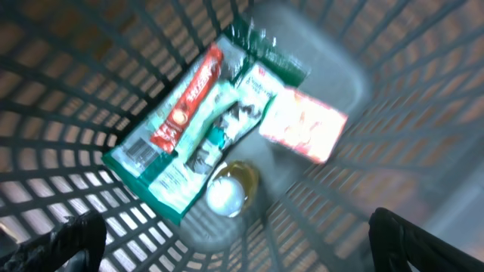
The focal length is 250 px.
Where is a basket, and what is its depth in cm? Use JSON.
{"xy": [98, 55], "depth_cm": 24.6}
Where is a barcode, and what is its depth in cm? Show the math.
Pixel: (141, 153)
Endpoints: (133, 145), (151, 162)
Size in the image = sqrt((151 - 133)^2 + (162 - 145)^2) = 25 px
Real size ≈ 3.5 cm
Distance from the camera = focal length * real size / size in the image = 250 * 3.5 / 25 = 35.0 cm
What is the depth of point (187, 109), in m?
0.320
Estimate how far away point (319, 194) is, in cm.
23.3
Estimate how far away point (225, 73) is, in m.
0.354
